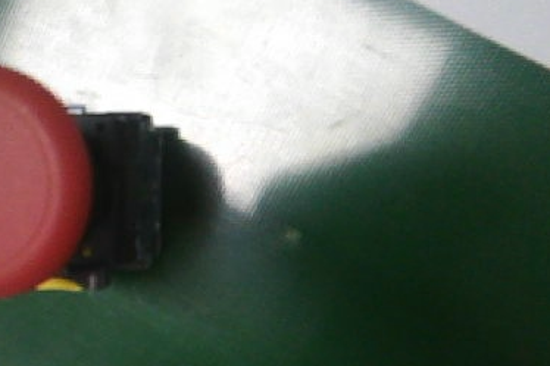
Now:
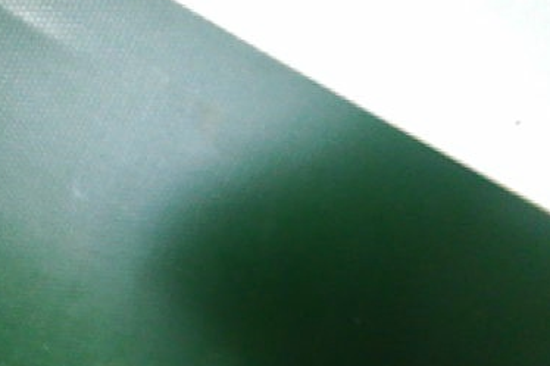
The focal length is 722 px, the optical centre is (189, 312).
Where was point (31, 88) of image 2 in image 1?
out of view
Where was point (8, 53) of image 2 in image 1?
out of view
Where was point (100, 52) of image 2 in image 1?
out of view
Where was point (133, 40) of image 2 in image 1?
out of view
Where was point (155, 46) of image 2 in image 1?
out of view
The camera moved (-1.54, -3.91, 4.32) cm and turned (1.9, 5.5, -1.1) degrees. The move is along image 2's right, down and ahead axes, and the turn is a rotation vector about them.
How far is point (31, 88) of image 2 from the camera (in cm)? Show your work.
In image 1: out of view, so can't triangulate
Depth ≈ 14.0 cm
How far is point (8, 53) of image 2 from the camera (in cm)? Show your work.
In image 1: out of view, so can't triangulate
Depth ≈ 14.0 cm
